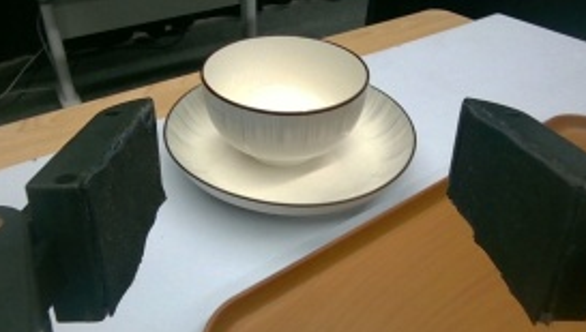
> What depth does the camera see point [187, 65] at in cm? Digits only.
191.9
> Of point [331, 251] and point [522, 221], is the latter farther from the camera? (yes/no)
No
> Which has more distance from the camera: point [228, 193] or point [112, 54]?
point [112, 54]
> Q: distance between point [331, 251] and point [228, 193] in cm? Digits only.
6.9
